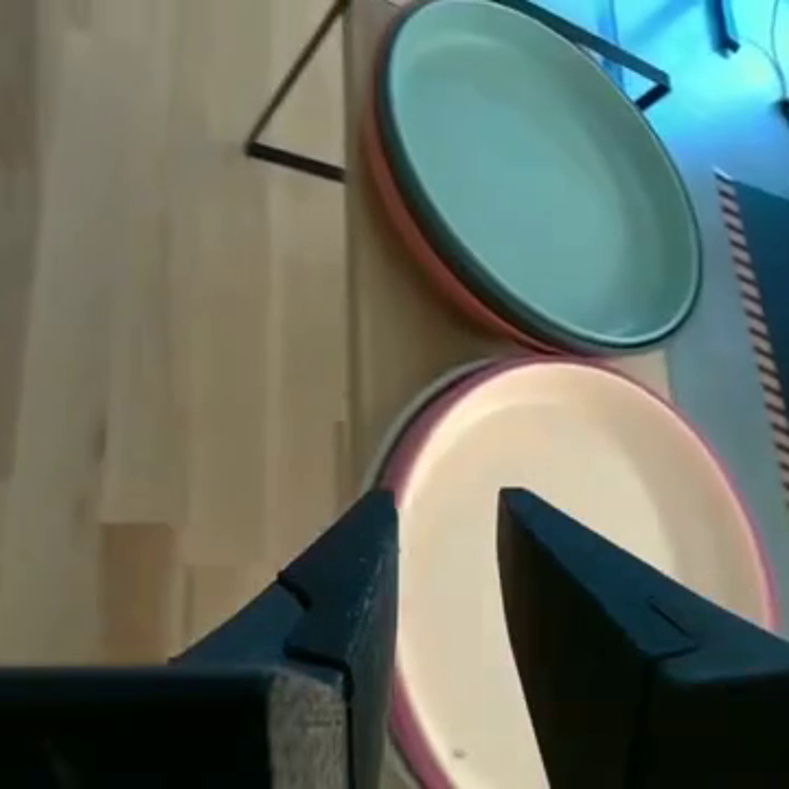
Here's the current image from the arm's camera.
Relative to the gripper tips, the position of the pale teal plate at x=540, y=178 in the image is higher.
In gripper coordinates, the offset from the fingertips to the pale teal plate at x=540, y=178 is 6.3 cm right, 3.3 cm up and 28.0 cm forward.
